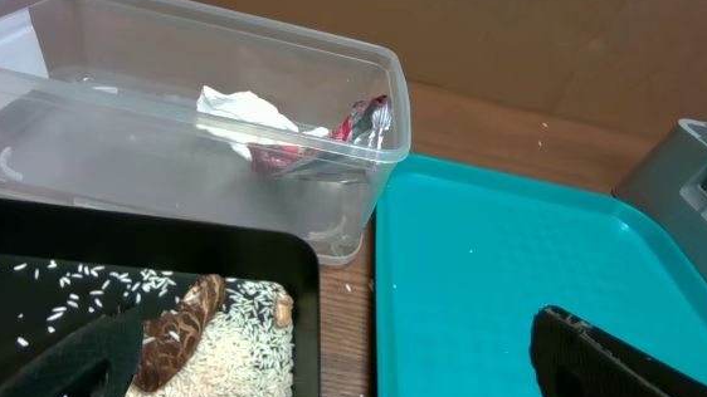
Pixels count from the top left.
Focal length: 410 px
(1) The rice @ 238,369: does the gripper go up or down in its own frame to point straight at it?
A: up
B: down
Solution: B
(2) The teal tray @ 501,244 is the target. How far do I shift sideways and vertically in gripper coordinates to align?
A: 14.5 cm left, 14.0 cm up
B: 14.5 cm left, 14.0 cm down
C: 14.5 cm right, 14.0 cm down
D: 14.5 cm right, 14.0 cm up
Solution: C
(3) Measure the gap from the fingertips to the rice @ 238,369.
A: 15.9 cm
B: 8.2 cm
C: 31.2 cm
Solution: A
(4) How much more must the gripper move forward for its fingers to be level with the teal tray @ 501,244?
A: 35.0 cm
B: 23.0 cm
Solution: B
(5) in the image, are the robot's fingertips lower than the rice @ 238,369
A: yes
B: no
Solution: B
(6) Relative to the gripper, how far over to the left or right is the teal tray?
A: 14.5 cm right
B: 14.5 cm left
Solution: A
